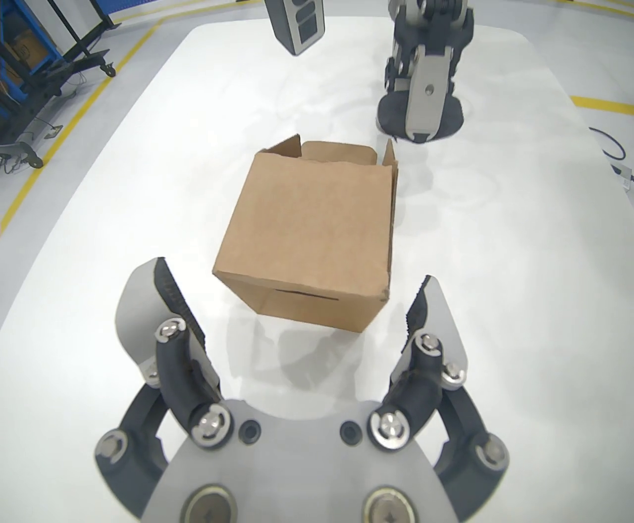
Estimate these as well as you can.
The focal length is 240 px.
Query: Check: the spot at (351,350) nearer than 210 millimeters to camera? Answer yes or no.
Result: Yes
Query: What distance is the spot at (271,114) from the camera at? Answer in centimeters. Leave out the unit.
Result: 28.3
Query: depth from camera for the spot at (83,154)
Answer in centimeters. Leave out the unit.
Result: 131.6
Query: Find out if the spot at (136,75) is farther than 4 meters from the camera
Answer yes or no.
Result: No
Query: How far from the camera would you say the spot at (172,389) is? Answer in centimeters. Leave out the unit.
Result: 6.1
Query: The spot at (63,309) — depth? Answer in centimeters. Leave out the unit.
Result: 19.5
